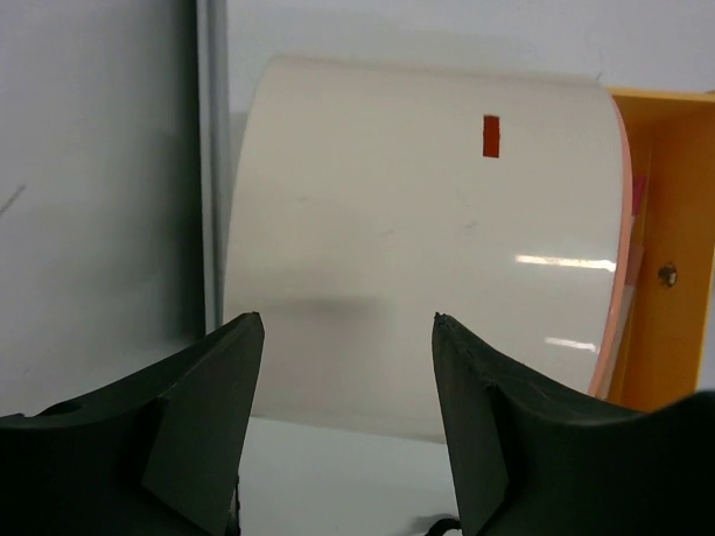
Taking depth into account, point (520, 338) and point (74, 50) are 38 centimetres apart.
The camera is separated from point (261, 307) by 19 centimetres.
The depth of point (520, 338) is 19 centimetres.
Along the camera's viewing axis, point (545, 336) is 19 centimetres out.
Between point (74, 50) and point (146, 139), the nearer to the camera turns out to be point (74, 50).
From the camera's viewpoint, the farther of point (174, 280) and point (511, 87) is point (174, 280).
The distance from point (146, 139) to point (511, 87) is 36 centimetres.
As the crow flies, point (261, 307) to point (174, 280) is 33 centimetres.
